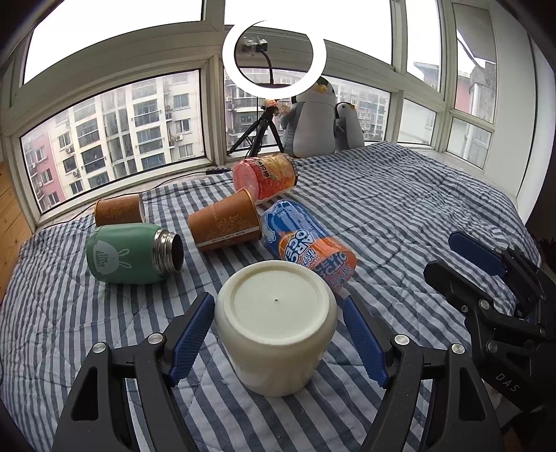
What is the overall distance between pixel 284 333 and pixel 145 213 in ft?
1.24

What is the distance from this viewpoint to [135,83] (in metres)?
0.37

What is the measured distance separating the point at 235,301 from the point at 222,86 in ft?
1.98

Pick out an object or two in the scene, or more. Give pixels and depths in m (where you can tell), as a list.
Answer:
- cream cup (276,323): 0.100 m
- red noodle tub (264,176): 0.337 m
- ring light (275,52)
- green flask (129,254): 0.191 m
- striped quilt (400,209): 0.390 m
- orange-and-blue snack tube (309,243): 0.205 m

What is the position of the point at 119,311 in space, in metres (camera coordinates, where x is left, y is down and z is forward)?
(0.188, 0.087, 0.190)

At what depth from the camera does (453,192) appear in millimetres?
461

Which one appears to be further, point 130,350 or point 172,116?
point 172,116

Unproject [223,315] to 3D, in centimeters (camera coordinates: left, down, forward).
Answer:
(2.8, 4.0, 10.1)

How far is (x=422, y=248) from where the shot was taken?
0.29 m

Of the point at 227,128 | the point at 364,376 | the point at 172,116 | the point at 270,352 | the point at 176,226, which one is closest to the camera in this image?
the point at 270,352

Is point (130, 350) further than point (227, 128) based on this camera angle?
No

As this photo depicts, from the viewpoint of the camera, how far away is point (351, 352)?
168mm

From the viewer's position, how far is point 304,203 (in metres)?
0.39

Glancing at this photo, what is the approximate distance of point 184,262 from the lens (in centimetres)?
26.2

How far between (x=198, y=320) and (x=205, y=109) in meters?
0.60

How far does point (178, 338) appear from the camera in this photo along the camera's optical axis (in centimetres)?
7.4

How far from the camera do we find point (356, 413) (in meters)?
0.12

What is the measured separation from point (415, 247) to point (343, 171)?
0.32 metres
